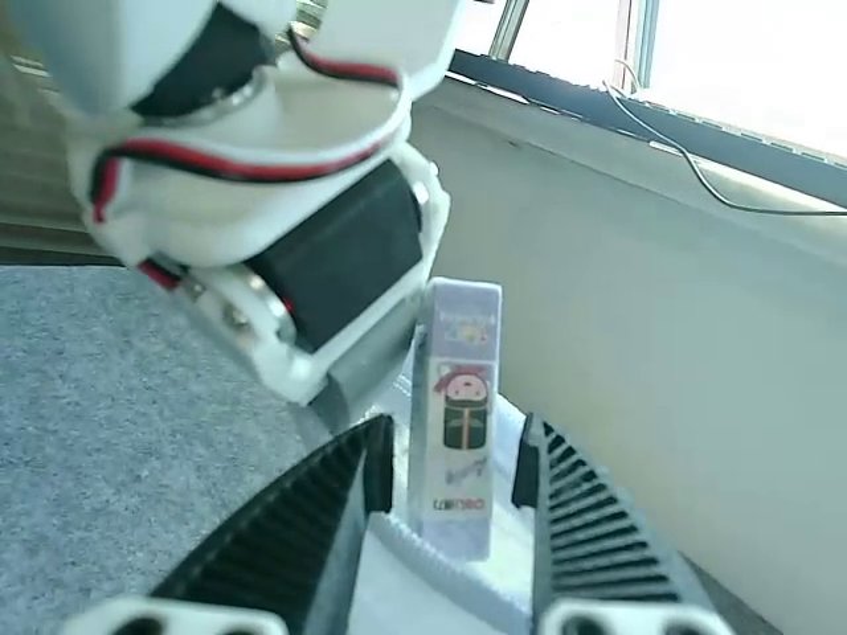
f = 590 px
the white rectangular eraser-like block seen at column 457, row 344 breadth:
1.8 cm
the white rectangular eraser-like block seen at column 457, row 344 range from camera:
12.8 cm
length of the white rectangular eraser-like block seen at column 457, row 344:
5.8 cm
